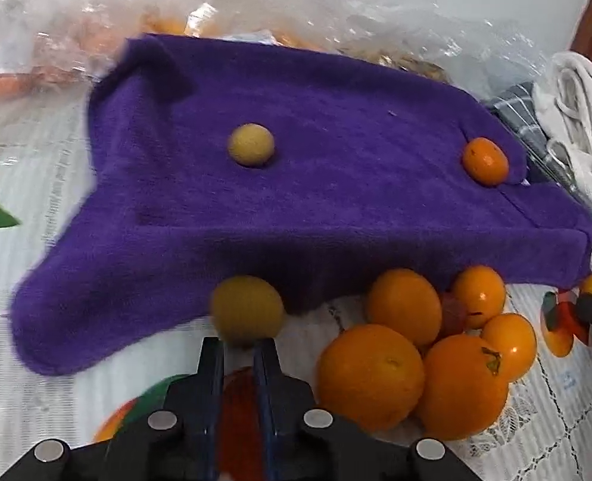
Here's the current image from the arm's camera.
Input: In this image, which is closer: point x=304, y=23 or point x=322, y=218?
Output: Point x=322, y=218.
Input: Is point x=162, y=312 more remote from the camera than point x=423, y=252? Return a boolean.
Output: False
Input: Tell me the distance from the camera to point x=58, y=315.
Output: Approximately 0.104 m.
